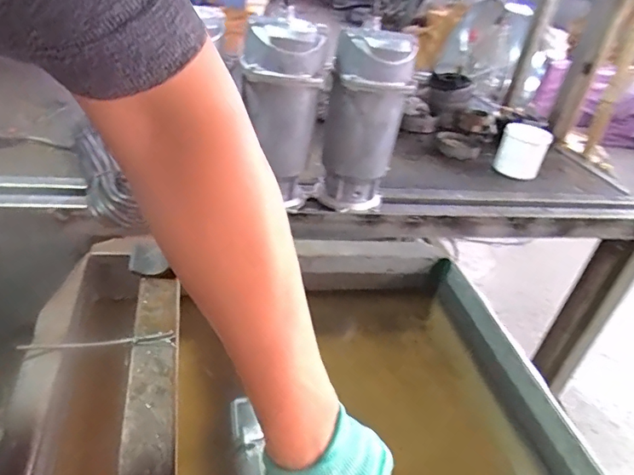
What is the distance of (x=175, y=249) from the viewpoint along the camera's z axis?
320 millimetres

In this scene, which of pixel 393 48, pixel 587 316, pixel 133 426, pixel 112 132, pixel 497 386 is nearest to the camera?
pixel 112 132

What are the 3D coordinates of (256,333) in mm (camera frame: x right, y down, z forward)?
(-40, 63, 315)

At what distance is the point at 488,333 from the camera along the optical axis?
0.69m

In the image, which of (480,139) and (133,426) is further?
(480,139)

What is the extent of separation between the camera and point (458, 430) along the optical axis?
26.84 inches

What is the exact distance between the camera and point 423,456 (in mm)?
692

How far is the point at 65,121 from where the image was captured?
3.660 feet

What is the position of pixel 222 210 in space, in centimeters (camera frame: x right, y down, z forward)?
(-5.8, -1.7, 29.6)

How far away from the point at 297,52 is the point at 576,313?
106.5 cm

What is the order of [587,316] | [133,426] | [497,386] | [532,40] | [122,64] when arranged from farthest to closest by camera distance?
[532,40]
[587,316]
[497,386]
[133,426]
[122,64]

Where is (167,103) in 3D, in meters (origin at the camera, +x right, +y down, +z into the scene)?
(-0.089, -0.080, 0.287)

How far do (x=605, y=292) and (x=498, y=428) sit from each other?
758mm

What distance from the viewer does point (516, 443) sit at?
24.52 inches

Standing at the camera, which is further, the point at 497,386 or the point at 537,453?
the point at 497,386

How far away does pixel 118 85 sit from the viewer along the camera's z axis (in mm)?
268

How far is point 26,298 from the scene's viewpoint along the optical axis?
6.191ft

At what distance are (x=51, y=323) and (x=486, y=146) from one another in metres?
1.07

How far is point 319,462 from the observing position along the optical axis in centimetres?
34.3

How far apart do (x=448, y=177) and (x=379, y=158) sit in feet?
1.12

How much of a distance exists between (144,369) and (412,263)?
0.45m

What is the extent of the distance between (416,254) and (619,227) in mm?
556

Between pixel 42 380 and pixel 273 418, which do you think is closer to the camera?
pixel 273 418
